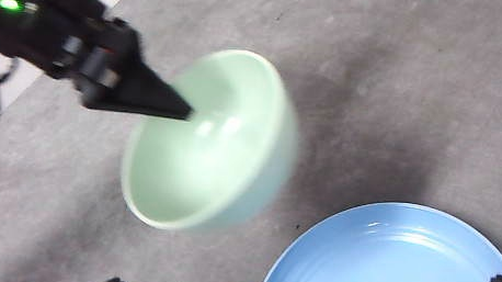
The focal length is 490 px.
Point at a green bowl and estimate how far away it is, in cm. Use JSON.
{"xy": [204, 170], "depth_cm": 39.0}
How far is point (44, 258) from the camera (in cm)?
53.1
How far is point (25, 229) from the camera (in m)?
0.568
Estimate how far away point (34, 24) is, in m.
0.300
